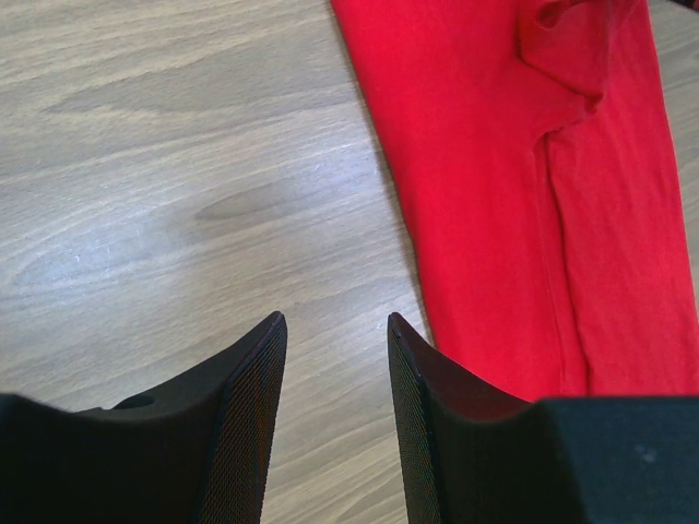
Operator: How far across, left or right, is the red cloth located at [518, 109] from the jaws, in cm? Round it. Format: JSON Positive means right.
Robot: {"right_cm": 12}
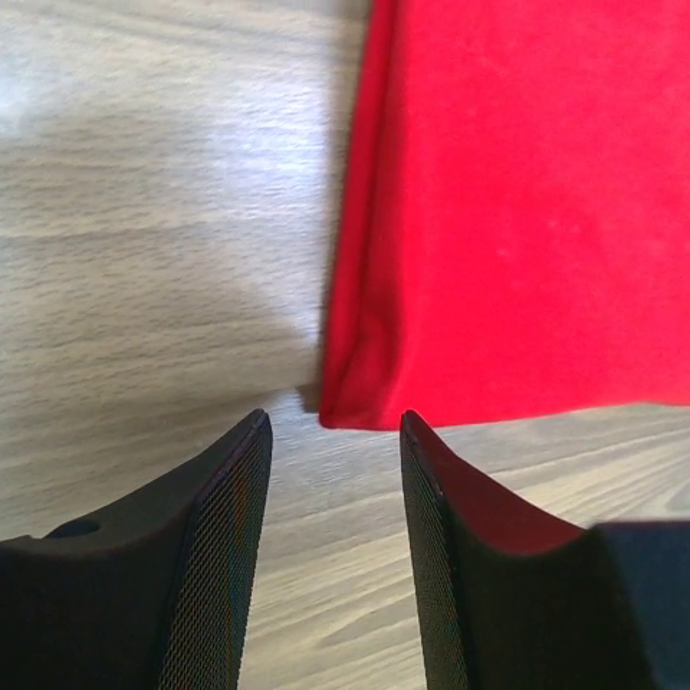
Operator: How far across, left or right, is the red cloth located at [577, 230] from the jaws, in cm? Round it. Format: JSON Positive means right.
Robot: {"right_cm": 8}
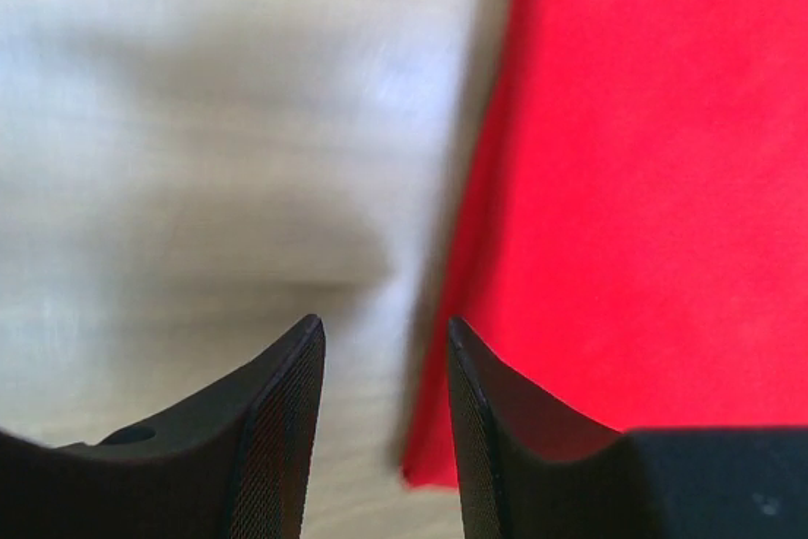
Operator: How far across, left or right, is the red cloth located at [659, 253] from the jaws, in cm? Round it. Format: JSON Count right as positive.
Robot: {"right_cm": 9}
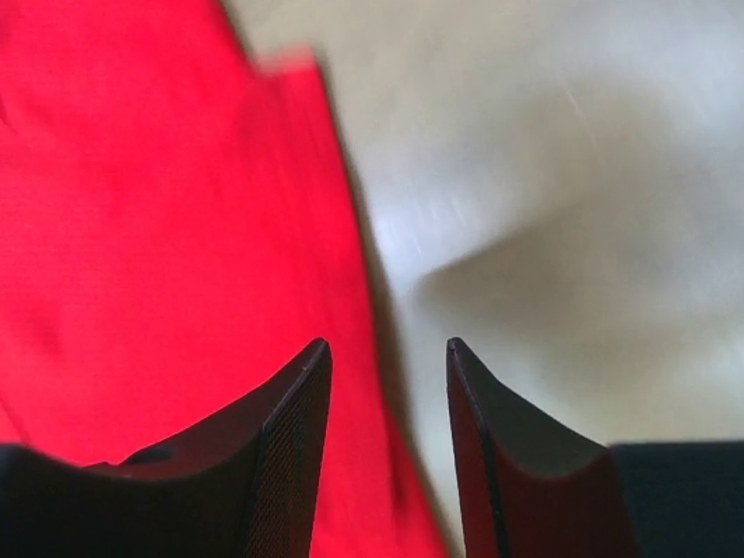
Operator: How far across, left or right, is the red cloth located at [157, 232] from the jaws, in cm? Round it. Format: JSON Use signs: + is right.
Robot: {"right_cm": -9}
